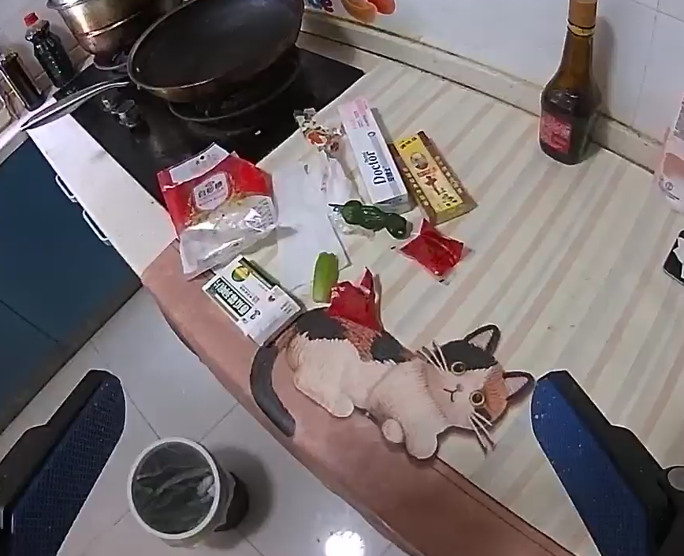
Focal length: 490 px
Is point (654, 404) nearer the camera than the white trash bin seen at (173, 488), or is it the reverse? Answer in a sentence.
For point (654, 404) versus the white trash bin seen at (173, 488), closer to the camera is point (654, 404).
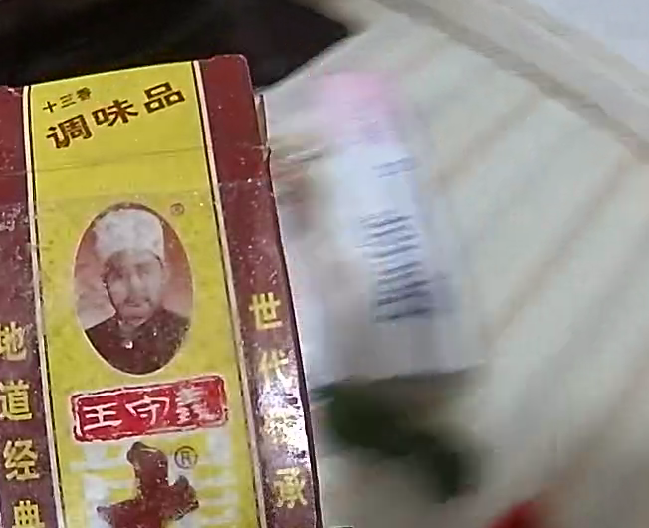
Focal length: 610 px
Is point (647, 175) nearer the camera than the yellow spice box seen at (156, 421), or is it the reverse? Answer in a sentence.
For point (647, 175) versus the yellow spice box seen at (156, 421), closer to the camera is the yellow spice box seen at (156, 421).
